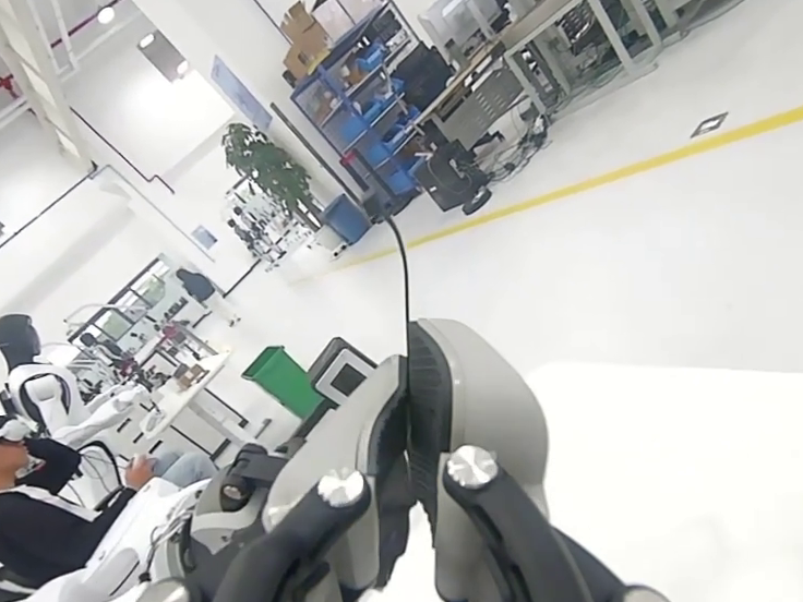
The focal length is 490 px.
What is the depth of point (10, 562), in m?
1.658
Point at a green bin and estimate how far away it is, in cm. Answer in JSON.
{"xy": [273, 370], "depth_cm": 258.5}
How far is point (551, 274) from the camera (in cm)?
221.6
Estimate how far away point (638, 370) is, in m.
0.479
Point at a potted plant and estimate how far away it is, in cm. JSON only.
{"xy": [249, 149], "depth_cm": 529.4}
